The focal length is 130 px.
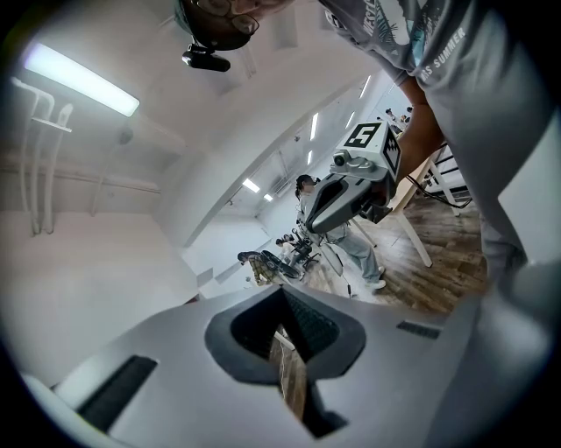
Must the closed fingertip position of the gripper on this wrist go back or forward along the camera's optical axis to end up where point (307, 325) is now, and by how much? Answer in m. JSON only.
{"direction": "back", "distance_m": 0.034}

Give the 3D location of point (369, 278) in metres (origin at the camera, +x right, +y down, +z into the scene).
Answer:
(1.036, 0.674, 1.303)

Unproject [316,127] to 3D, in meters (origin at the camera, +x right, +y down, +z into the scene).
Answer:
(1.104, -2.850, 3.452)

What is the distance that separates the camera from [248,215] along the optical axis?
517.9 cm

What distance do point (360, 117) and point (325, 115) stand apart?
1872 mm

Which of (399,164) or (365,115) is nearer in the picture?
(399,164)

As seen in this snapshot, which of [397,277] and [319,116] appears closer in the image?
[397,277]

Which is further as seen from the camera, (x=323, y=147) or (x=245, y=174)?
(x=323, y=147)

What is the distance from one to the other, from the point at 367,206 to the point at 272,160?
3747 millimetres

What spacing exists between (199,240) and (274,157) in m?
2.816

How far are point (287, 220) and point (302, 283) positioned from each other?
2.627m

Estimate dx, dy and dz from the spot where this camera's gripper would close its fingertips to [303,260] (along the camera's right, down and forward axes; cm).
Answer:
(61.7, 100.5, 333.3)

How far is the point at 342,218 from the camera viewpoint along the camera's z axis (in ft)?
0.559

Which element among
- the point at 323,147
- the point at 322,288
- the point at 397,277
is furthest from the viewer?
the point at 323,147

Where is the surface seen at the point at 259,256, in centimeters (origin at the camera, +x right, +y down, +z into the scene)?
(-35.0, 61.4, 220.4)

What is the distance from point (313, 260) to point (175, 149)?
3764 mm

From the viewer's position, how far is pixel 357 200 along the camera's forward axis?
0.166m

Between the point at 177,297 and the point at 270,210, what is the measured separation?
4244 millimetres

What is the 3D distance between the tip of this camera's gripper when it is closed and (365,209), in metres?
0.161

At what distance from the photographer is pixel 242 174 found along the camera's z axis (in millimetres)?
1587

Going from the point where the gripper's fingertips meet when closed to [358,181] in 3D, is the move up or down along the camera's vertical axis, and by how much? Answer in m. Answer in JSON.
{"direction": "up", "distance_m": 0.113}

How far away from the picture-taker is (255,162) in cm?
159.0

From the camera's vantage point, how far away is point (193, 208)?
65.85 inches

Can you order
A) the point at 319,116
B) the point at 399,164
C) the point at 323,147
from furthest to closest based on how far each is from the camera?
the point at 323,147
the point at 319,116
the point at 399,164

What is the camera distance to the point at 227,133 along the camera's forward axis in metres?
1.578

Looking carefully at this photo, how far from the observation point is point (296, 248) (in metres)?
3.411

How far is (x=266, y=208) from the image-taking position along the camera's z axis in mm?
5208
